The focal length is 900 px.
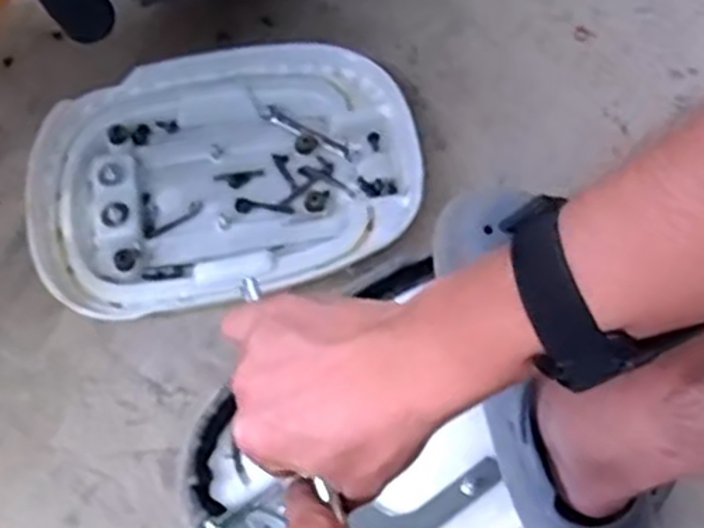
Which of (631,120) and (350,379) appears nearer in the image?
(350,379)

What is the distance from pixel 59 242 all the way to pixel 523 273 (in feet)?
1.983

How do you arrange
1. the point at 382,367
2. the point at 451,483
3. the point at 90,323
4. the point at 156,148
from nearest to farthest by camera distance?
the point at 382,367
the point at 451,483
the point at 90,323
the point at 156,148

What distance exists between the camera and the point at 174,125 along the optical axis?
0.893 m

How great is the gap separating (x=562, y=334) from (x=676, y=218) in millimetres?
60

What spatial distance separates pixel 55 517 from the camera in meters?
0.737

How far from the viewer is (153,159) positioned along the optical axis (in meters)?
0.875

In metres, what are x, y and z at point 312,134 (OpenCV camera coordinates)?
(-0.038, -0.127, 0.877)

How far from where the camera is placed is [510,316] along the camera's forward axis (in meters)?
0.323

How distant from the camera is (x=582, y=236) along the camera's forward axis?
0.995 ft

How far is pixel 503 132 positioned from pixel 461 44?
0.399 ft

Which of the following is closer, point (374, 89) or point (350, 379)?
point (350, 379)

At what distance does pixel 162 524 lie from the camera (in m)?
0.734

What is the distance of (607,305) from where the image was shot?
30.5 cm

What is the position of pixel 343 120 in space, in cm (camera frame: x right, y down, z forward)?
(-0.8, -14.0, 87.6)

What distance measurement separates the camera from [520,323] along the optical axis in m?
0.321

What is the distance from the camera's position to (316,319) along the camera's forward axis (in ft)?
1.268

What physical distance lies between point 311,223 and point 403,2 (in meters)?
0.285

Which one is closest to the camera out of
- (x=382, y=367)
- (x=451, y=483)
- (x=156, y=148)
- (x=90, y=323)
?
(x=382, y=367)

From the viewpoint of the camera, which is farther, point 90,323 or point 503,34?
point 503,34

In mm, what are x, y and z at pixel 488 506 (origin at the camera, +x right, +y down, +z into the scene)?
(99, 177, 656)

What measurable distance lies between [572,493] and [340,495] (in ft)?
0.889

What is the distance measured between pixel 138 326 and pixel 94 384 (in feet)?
0.202
